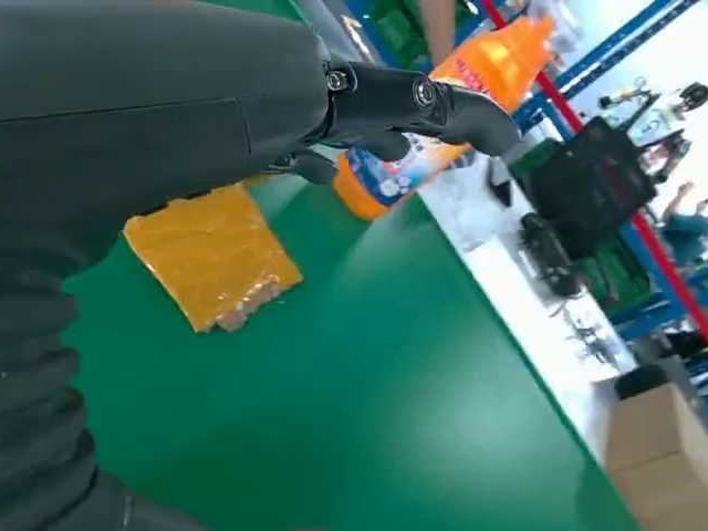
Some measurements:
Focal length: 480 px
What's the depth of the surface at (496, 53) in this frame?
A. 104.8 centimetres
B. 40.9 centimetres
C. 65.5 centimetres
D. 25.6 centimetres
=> B.
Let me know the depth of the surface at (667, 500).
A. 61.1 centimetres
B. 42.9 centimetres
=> A.
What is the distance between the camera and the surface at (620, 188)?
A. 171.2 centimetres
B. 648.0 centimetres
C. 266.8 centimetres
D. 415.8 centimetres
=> A.
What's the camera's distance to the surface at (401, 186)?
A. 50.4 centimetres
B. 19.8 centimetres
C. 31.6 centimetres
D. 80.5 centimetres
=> A.
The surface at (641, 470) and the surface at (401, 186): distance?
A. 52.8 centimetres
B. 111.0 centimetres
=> A.
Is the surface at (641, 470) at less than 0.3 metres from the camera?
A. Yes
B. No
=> B.
